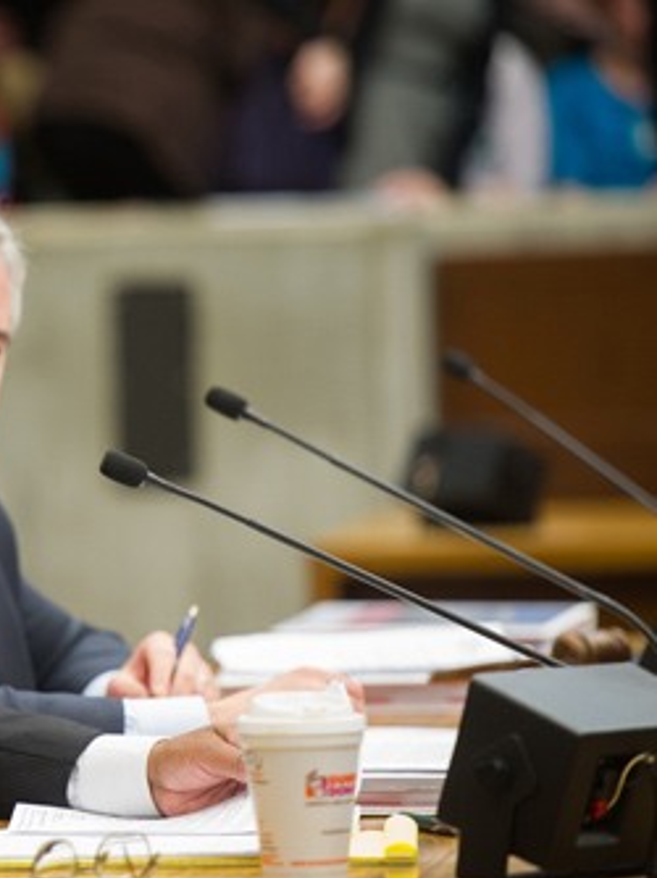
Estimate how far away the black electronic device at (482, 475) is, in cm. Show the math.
Opposite edges: (404, 476), (545, 476)
Physical span ≈ 38.3 cm
Span in pixels = 545 - 404 = 141 px
Focal length ≈ 3980 px
Distance = focal length * physical span / span in pixels = 3980 * 38.3 / 141 = 1081.1 cm
